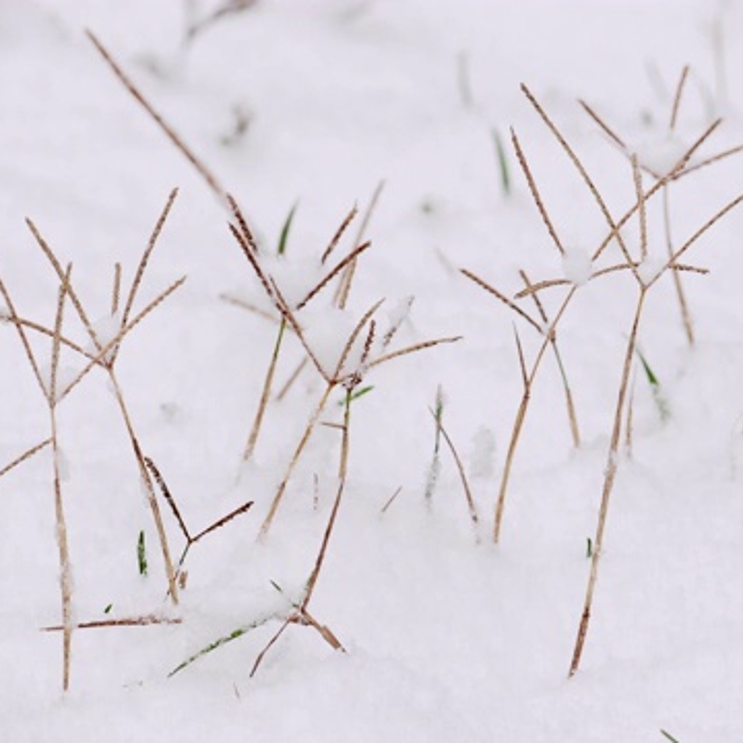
Along the camera's viewing axis, the thin brown stem seen at (609, 486) is 20.3 inches out.
Behind point (23, 574), at a greater camera distance, sits point (481, 337), by 3.9 inches.
Along the camera's viewing axis, point (595, 391) is 24.6 inches out.
The thin brown stem seen at (609, 486) lies at a distance from point (595, 391) of about 4.5 inches.
A straight line from point (75, 238) to point (23, 574) would be 6.7 inches long.
